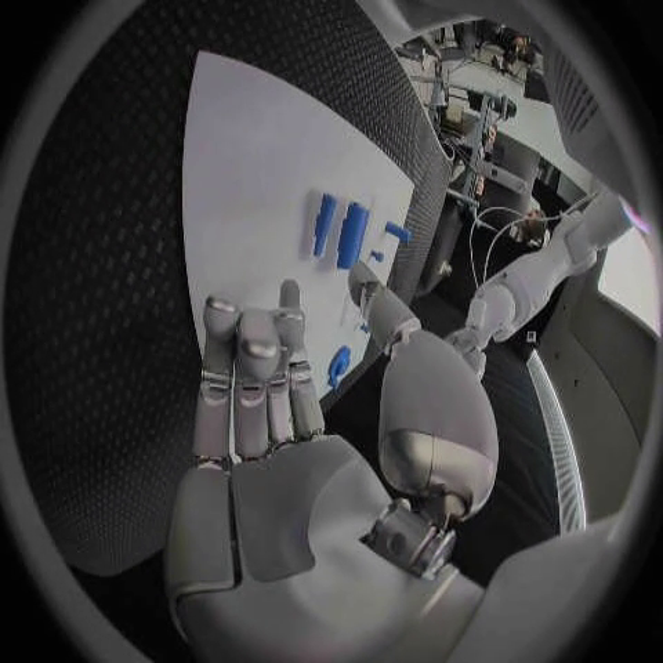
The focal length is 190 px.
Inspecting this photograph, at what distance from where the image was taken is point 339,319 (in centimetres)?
30.0

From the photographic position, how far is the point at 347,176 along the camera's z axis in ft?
0.579

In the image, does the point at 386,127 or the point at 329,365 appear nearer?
the point at 386,127

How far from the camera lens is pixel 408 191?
0.298 metres

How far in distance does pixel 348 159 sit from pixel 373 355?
47.4 cm

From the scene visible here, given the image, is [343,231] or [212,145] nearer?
[212,145]

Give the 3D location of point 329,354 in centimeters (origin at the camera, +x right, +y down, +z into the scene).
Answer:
(0.3, 3.5, 32.8)

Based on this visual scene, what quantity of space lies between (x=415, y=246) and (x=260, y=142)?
19.08 inches

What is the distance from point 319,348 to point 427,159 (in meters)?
0.406

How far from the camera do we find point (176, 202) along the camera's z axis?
82mm

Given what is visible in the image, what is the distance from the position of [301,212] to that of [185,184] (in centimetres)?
10.1

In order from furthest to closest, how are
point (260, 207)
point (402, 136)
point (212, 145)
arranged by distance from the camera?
point (402, 136), point (260, 207), point (212, 145)

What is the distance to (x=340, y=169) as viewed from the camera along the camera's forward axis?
16.5cm

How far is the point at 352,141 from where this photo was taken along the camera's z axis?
0.522ft

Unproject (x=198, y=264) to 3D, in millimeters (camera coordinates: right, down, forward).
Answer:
(-90, -36, 107)

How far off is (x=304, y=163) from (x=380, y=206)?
15.2cm

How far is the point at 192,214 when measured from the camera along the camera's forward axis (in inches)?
3.56

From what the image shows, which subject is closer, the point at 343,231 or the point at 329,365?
the point at 343,231

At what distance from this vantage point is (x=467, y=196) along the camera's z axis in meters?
0.851

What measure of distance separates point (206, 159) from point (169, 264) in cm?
6.0

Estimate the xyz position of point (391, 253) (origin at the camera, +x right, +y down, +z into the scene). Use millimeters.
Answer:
(128, -123, 349)

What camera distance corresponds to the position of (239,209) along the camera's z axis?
11.4 cm

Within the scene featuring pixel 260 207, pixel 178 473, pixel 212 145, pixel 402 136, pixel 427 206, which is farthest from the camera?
pixel 427 206
